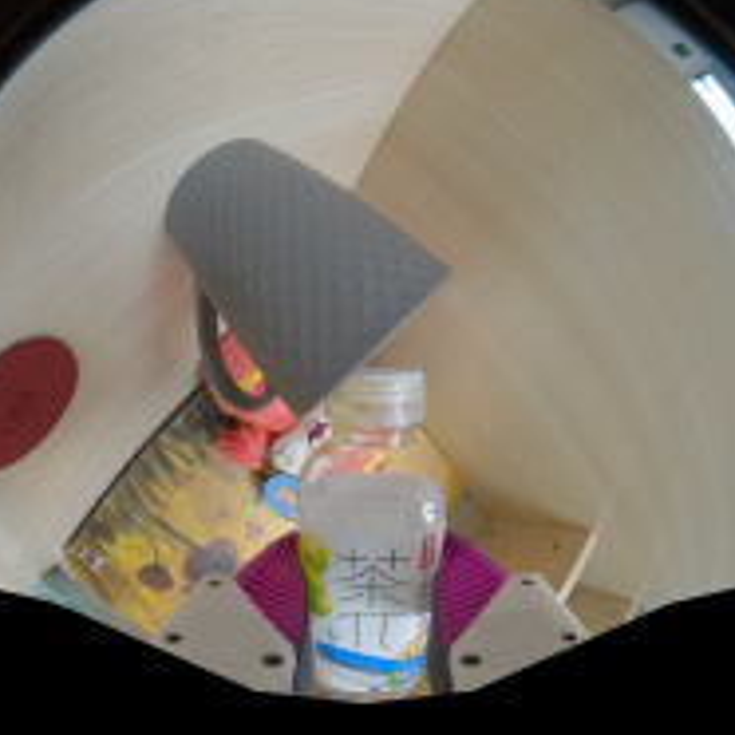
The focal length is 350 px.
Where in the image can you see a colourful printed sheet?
[191,503]

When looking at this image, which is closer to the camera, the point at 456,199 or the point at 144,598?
the point at 456,199

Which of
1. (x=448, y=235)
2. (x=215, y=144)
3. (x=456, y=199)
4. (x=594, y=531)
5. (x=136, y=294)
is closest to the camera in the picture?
(x=215, y=144)

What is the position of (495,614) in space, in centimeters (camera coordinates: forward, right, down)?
(7.3, 3.6, 6.8)

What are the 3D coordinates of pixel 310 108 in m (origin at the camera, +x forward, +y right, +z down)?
(0.133, -0.028, -0.129)

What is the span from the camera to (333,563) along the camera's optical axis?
0.102m

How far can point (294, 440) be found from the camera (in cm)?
32.2

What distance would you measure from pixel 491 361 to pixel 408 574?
25.2 cm

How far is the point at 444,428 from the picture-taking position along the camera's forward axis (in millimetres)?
467

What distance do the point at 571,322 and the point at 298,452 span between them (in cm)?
26.5

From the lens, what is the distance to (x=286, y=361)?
4.48 inches

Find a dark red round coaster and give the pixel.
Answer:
[21, 397]

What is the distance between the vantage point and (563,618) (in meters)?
0.063

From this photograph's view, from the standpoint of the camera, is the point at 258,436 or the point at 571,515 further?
the point at 571,515

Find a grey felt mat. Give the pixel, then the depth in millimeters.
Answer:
[302, 258], 106 millimeters

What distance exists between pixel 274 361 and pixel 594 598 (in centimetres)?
80.8

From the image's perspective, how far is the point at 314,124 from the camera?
14.9 centimetres

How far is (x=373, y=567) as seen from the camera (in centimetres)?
10.1

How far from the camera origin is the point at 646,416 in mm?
215

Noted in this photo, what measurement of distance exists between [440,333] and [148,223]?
28.3cm

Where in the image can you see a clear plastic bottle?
[373, 523]

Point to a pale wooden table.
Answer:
(81, 227)
